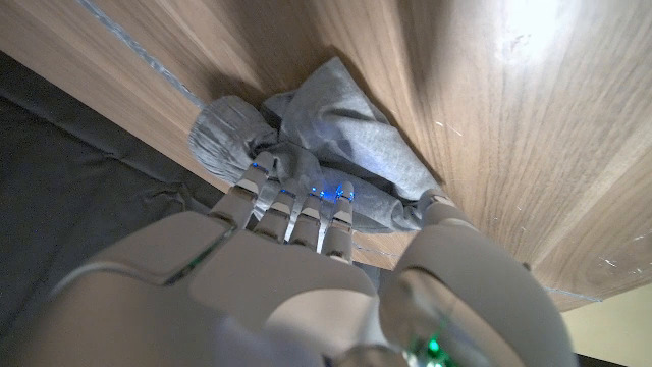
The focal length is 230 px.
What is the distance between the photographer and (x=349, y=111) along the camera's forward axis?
0.514 feet

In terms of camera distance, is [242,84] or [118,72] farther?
[118,72]

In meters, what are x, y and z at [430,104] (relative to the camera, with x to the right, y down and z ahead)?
(0.078, -0.057, 0.163)

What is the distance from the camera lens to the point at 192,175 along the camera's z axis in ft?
1.672

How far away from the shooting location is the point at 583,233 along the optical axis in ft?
0.793

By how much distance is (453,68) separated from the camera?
13.7cm

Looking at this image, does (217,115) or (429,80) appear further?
(217,115)

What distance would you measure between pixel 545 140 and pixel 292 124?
0.183 metres

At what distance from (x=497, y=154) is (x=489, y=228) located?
15.9 centimetres

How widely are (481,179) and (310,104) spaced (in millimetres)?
180

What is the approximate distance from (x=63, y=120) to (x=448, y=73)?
0.520 metres

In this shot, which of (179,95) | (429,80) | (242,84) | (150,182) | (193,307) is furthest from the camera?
(150,182)

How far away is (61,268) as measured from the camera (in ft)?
1.144

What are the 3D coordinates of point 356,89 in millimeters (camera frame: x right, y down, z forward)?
(22, -61, 149)

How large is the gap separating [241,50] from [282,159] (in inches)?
3.27

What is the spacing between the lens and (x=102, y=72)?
267 mm

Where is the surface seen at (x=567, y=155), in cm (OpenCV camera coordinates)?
(17.9, -2.3, 16.4)

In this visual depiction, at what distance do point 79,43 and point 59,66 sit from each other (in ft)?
0.334

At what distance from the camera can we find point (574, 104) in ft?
0.435

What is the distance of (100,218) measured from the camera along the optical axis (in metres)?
0.384

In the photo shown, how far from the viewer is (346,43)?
143 millimetres

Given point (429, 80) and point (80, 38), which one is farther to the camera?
point (80, 38)

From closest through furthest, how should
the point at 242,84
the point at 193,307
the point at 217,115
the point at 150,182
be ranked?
1. the point at 193,307
2. the point at 217,115
3. the point at 242,84
4. the point at 150,182
